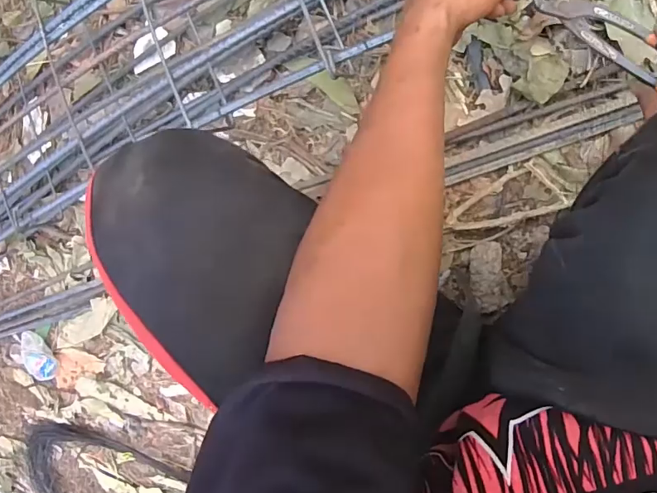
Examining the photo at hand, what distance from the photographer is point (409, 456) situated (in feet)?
0.77

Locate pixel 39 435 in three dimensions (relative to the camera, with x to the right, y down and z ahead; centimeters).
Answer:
(-64.7, 42.9, 93.8)

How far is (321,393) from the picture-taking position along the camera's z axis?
243mm

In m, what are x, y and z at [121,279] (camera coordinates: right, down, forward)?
(-0.114, 0.021, 0.264)

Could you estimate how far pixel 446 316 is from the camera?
1.346ft

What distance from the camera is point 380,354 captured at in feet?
0.83

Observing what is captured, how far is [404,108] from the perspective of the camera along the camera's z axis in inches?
11.52

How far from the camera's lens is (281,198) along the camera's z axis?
11.94 inches

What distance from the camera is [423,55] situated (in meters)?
0.30

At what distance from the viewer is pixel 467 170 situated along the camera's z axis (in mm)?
543

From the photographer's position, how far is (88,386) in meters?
0.81

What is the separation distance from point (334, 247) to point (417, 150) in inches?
3.11

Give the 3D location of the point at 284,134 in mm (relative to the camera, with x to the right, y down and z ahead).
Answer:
(-53, -128, 581)
